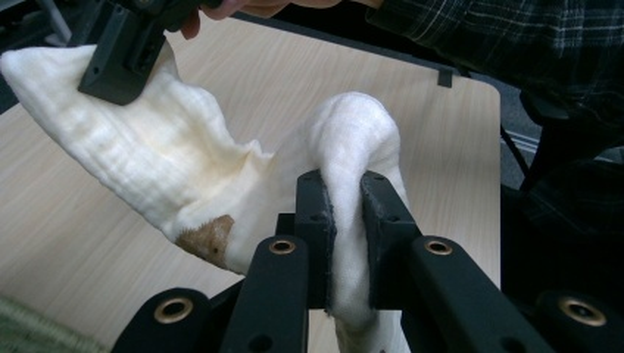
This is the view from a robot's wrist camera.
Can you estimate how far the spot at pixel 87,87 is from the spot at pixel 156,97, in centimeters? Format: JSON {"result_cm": 2.8}
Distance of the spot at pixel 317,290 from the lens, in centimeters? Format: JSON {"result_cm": 8.0}
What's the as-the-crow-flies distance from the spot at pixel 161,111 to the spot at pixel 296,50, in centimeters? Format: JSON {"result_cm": 40.7}
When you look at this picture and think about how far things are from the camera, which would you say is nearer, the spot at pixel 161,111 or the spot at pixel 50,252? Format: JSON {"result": "spot at pixel 161,111"}
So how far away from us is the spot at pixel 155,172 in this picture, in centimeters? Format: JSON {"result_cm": 14.7}
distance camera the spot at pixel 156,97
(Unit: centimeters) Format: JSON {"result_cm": 15.3}
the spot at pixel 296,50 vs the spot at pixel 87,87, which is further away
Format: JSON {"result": "spot at pixel 296,50"}
